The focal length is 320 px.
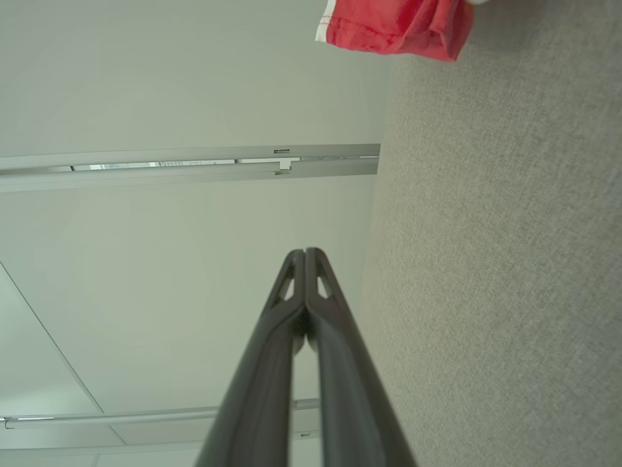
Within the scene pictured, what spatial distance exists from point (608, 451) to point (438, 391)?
147mm

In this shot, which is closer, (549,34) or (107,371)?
(549,34)

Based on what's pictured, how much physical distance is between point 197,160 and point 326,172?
0.257 metres

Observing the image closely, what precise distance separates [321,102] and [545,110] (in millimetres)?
481

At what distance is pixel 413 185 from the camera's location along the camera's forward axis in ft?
1.016

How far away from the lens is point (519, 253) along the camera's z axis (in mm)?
177

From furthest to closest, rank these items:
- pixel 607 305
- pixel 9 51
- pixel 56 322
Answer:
pixel 56 322
pixel 9 51
pixel 607 305

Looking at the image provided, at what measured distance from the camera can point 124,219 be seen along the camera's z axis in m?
0.652

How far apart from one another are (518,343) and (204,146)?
1.882ft

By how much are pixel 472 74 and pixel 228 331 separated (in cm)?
80.1

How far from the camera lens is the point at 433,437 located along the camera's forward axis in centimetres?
27.8

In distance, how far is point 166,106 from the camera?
0.559 m

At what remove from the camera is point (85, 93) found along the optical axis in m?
0.534

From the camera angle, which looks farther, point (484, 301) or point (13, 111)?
point (13, 111)

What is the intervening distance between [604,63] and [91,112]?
67.9 centimetres

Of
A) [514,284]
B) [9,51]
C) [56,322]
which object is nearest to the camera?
[514,284]

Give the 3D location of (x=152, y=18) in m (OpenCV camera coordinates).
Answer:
(-0.258, -0.351, 0.497)

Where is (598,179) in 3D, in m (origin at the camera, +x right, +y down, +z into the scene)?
(0.119, -0.022, 0.134)

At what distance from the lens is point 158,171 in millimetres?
611

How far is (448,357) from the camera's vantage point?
0.250m

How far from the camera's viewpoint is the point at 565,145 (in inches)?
5.82

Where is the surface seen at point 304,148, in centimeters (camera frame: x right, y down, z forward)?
(-1.2, -16.8, 62.8)

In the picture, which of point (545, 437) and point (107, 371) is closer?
point (545, 437)
